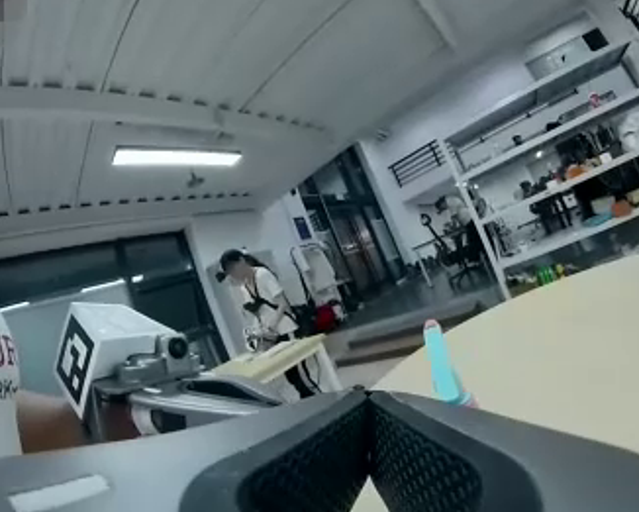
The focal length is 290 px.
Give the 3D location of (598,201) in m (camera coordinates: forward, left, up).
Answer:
(1.812, -2.344, 0.454)

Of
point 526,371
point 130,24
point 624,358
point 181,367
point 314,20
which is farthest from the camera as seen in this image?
point 314,20

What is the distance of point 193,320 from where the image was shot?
4.005 m

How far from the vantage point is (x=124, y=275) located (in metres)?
3.584

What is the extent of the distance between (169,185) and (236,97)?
1595 millimetres

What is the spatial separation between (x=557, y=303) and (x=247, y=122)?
290.8 centimetres

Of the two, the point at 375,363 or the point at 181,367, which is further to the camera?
the point at 375,363

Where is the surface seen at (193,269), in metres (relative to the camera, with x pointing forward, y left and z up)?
(4.234, 1.836, -0.205)

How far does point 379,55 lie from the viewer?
8.133 ft

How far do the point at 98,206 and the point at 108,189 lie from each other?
1.292 ft

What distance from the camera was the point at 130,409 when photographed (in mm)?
174

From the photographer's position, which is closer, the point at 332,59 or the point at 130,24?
the point at 130,24

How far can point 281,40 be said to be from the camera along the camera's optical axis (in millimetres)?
1990

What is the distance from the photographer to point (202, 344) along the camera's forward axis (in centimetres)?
401.5

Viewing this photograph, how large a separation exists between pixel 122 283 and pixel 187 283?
2.850 ft

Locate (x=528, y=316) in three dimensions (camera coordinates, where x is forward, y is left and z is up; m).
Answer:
(0.618, -0.513, -0.159)

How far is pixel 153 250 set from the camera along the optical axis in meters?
3.942

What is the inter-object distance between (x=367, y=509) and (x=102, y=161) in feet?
10.798

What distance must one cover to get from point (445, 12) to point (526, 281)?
2539 mm

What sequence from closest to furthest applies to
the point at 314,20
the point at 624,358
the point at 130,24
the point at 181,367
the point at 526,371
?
the point at 181,367 < the point at 624,358 < the point at 526,371 < the point at 130,24 < the point at 314,20

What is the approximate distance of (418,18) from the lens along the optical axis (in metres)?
2.066

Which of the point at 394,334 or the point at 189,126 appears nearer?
the point at 189,126

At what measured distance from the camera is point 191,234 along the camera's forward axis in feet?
13.404
